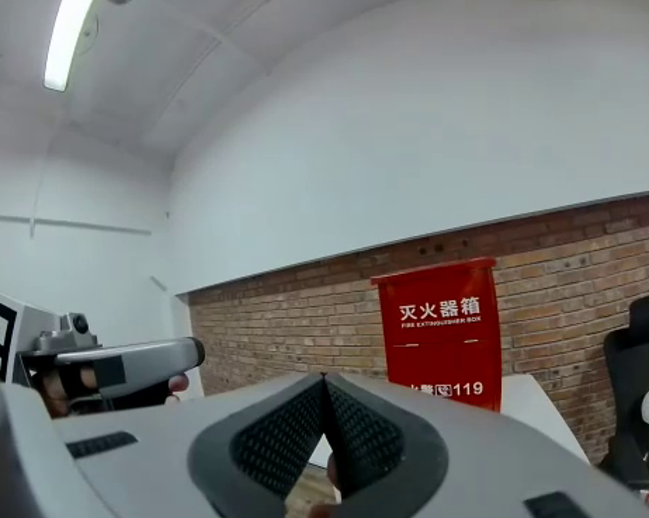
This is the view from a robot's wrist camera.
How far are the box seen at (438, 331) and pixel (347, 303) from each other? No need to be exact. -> 0.63 metres.
